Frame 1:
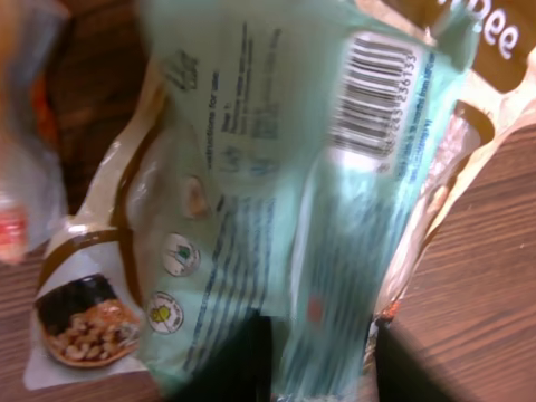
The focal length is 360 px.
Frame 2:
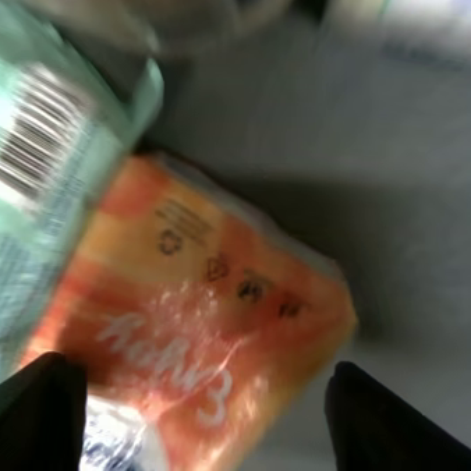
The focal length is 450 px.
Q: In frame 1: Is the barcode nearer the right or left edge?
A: Right.
